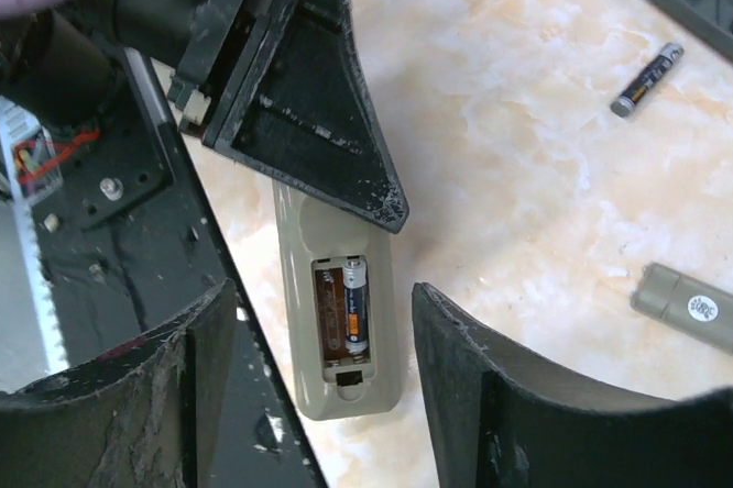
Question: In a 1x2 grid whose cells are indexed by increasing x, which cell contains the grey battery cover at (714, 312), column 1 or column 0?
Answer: column 1

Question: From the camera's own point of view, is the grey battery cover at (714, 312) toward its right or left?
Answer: right

